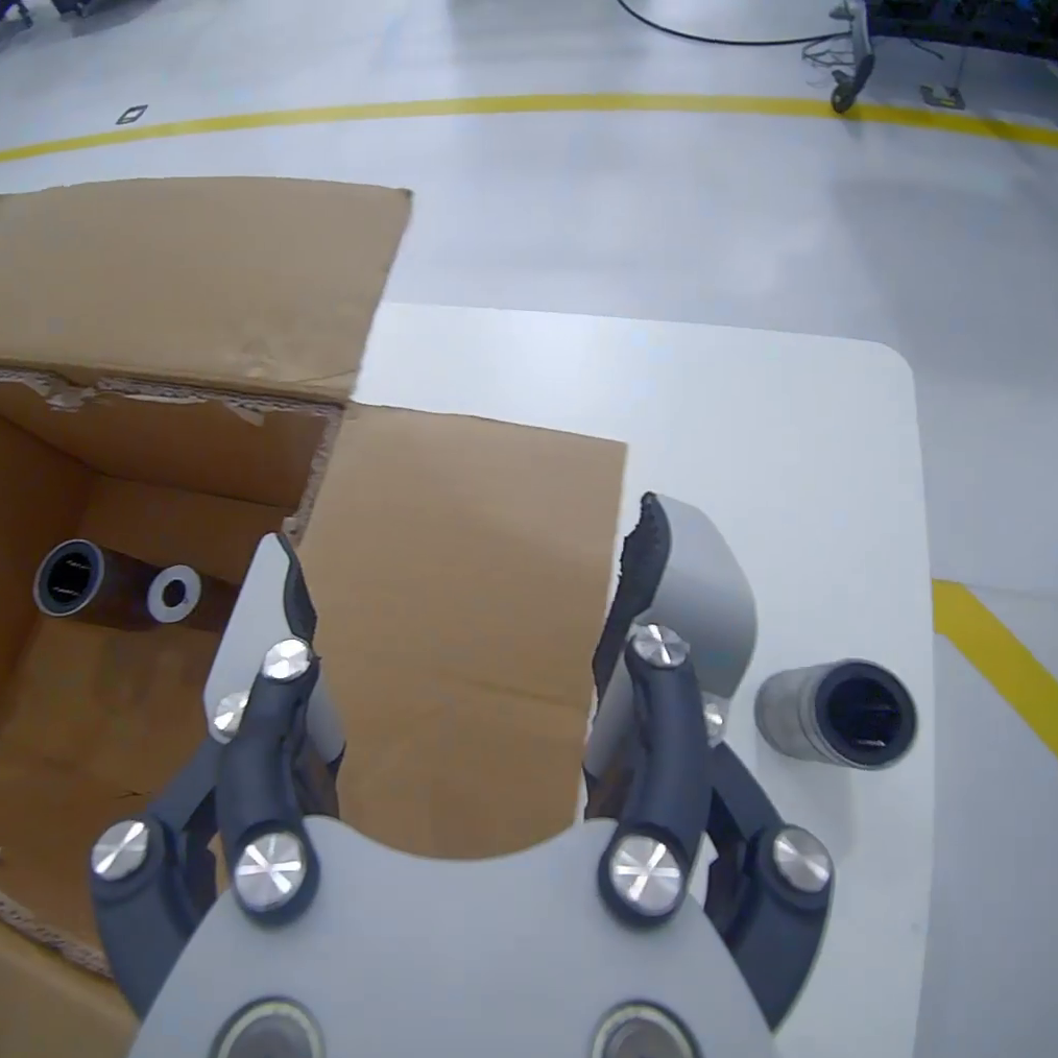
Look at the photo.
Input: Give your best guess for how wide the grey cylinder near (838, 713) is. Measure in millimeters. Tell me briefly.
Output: Looks like 48 mm.
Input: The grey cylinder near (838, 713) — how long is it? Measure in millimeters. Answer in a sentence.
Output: It's 78 mm long.
